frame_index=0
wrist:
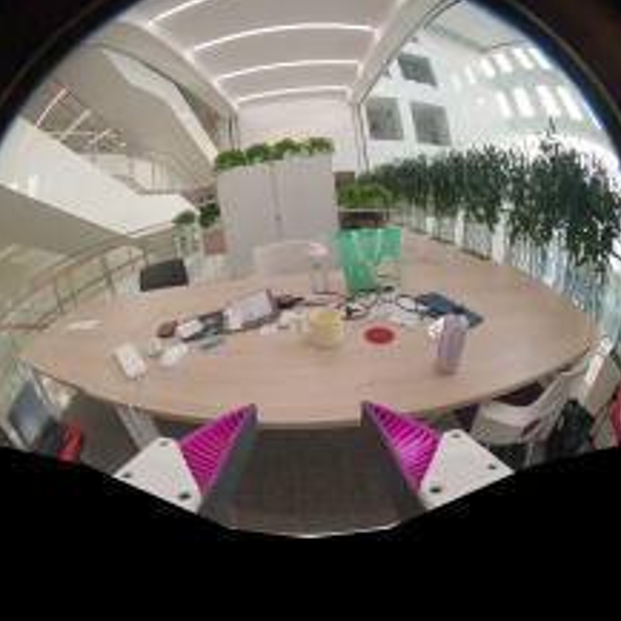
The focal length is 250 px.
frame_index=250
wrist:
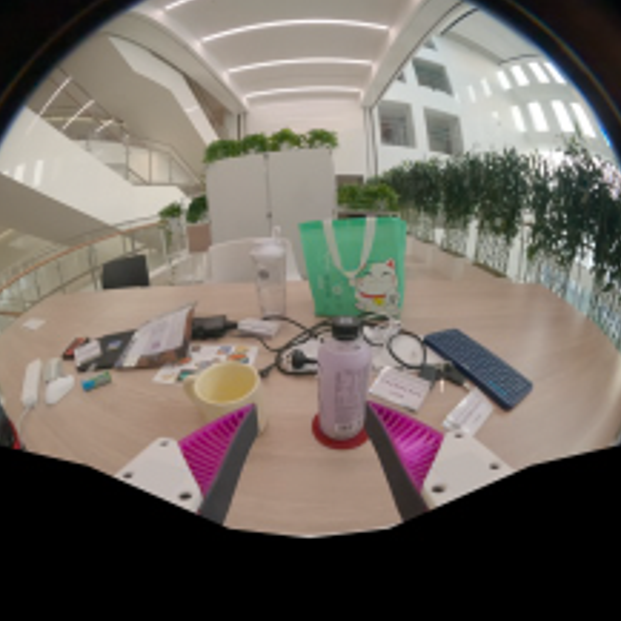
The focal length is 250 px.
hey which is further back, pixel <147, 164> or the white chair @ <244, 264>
Pixel <147, 164>.

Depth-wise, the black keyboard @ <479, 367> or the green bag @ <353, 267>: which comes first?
The black keyboard.

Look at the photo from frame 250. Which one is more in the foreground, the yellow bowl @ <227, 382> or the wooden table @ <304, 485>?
The wooden table.

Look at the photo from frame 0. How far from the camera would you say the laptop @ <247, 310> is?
About 95.4 cm.

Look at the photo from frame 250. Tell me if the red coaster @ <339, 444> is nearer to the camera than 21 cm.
No.

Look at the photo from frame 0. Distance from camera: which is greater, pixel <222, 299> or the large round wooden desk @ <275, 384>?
Pixel <222, 299>.

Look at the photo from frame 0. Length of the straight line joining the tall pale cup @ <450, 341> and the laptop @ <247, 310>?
About 72.7 cm.

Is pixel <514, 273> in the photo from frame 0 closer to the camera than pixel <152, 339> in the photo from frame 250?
No.

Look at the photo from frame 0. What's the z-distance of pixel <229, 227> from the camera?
About 322.7 cm.

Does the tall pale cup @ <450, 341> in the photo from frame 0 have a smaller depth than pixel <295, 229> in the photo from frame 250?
Yes.

